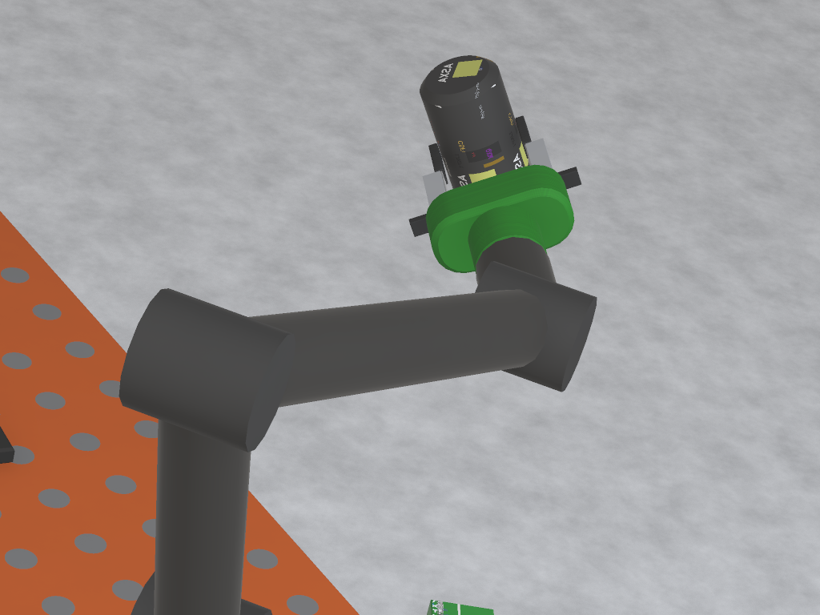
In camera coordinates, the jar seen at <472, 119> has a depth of 2.1 metres.
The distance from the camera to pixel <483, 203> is 2.0 metres.
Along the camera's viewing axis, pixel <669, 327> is 4.0 metres out.
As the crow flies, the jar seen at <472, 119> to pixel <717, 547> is 1.6 metres.
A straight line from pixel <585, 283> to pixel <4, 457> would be 2.0 metres long.
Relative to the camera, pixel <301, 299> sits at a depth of 3.8 metres.
